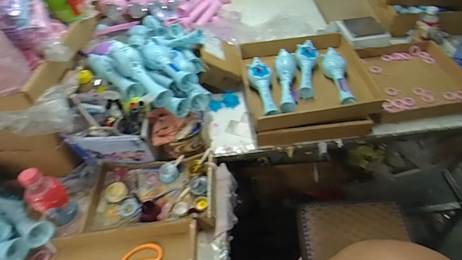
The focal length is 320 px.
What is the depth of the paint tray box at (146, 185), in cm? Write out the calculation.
Edges: (90, 195), (217, 190)
Physical span ≈ 31.8 cm
Span in the image = √((217 - 90)² + (195 - 190)²) = 127 px
Distance = focal length × physical span / span in the image = 320 × 31.8 / 127 = 80.1 cm
